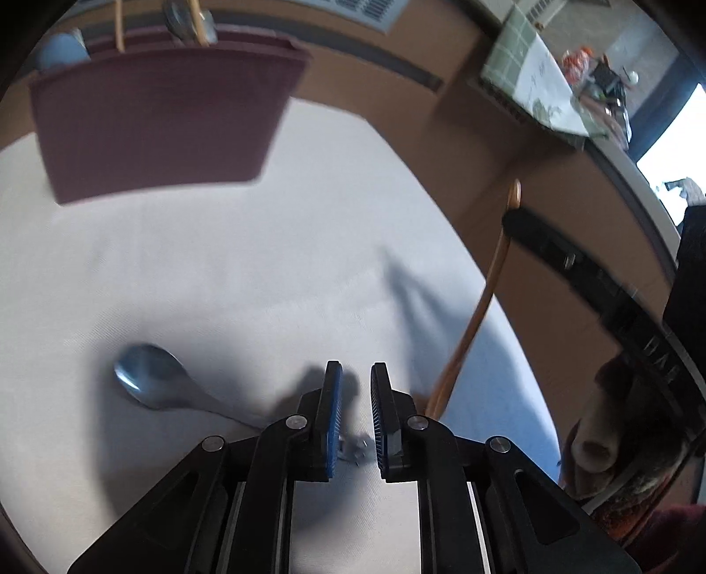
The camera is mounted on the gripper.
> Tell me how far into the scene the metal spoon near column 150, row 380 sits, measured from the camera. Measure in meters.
0.093 meters.
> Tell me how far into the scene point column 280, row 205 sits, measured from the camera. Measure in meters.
0.181 meters.
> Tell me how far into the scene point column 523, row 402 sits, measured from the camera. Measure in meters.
0.197 meters.
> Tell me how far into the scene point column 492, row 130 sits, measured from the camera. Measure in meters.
0.469 meters.
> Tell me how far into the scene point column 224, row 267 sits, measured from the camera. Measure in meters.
0.140 meters.
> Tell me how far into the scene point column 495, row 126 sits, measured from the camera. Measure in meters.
0.460 meters.
